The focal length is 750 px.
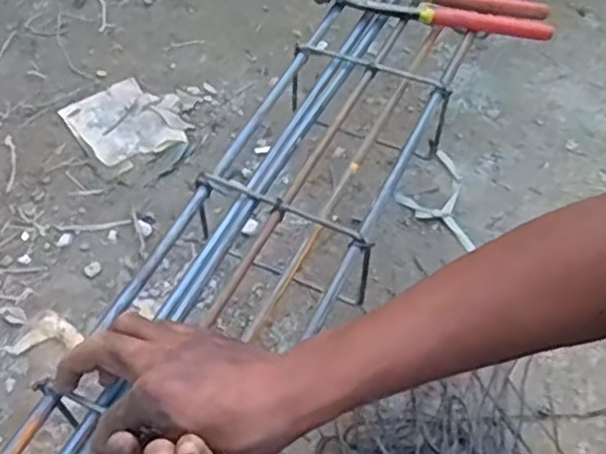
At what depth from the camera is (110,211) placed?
825 mm

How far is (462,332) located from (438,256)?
422 millimetres

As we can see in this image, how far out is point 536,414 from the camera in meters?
0.69

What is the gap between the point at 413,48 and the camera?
3.322ft

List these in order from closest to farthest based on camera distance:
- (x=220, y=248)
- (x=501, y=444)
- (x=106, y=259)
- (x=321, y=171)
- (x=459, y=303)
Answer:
(x=459, y=303) < (x=220, y=248) < (x=501, y=444) < (x=106, y=259) < (x=321, y=171)

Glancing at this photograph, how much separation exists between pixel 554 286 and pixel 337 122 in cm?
30.1

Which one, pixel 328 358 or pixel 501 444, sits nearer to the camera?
pixel 328 358

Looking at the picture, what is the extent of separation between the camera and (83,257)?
788 mm

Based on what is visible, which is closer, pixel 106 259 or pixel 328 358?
pixel 328 358

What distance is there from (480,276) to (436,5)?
40.4 centimetres

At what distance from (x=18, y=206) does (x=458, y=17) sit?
1.668 feet

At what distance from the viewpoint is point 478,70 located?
97.4cm

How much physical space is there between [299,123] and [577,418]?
37.4 cm

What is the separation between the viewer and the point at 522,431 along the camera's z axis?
0.68 meters

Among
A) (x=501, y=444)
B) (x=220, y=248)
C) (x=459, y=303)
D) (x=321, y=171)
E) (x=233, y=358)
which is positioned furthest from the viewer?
(x=321, y=171)

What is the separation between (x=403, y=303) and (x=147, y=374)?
0.467 ft

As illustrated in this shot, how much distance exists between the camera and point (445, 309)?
379mm

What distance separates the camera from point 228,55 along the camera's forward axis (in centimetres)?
100.4

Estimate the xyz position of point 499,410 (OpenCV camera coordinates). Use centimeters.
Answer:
(17.7, 16.5, 67.9)

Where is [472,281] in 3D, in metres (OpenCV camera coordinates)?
(0.086, 0.027, 0.379)

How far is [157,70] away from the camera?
0.98 metres

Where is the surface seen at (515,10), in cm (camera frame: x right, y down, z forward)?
(20.4, -20.9, 70.6)
